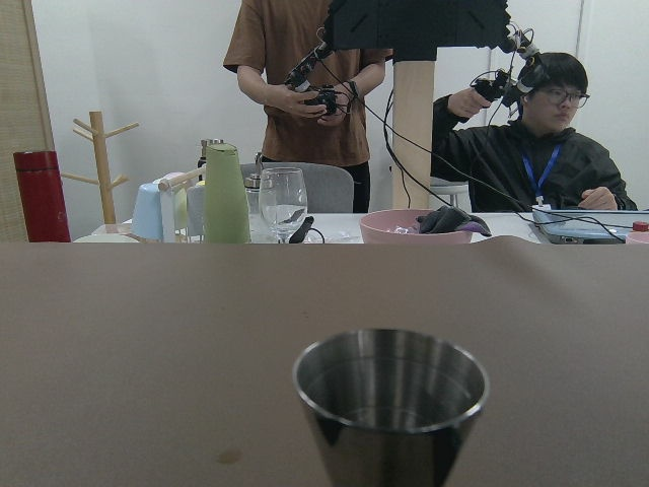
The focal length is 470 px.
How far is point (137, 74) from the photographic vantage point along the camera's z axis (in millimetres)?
2451

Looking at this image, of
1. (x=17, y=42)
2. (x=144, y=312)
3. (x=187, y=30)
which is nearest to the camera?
(x=144, y=312)

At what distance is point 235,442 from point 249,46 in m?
1.484

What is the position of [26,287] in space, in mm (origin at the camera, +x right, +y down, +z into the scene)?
(-323, 45, 509)

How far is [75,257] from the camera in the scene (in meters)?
0.612

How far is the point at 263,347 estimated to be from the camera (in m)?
0.372

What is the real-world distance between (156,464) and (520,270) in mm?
434

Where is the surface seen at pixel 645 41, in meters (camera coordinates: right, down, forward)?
(1.603, -1.027, 2.341)

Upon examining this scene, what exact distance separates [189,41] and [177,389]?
2442mm

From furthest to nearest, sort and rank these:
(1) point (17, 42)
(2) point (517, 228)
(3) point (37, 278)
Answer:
1. (1) point (17, 42)
2. (2) point (517, 228)
3. (3) point (37, 278)

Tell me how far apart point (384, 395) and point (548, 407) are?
0.665 ft

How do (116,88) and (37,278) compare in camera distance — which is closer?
(37,278)

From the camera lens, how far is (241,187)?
72.3 centimetres

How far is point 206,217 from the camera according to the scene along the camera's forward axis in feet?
2.361

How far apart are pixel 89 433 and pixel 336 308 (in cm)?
23.0

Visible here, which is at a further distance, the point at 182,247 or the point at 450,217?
the point at 450,217

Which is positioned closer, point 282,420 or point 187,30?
point 282,420

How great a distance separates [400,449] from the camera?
0.099 m

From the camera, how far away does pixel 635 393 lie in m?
0.305

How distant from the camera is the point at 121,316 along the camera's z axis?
433 mm

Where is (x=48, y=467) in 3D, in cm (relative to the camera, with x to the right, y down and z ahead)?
(-14.7, 11.7, 24.9)

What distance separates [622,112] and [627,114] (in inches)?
1.13

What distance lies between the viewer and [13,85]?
5.020 ft
